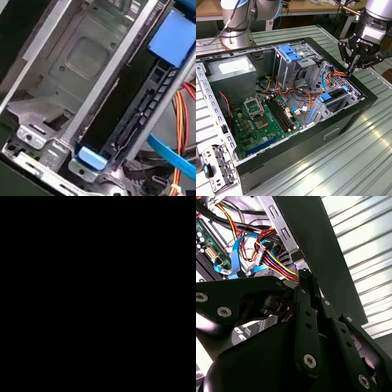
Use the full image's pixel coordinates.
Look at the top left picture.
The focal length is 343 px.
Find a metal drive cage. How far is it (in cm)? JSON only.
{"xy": [76, 50], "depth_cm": 34.9}
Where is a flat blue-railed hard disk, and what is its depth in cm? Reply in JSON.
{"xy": [131, 105], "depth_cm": 19.9}
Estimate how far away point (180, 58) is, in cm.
19.4
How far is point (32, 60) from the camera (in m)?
0.19
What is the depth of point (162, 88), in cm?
20.5
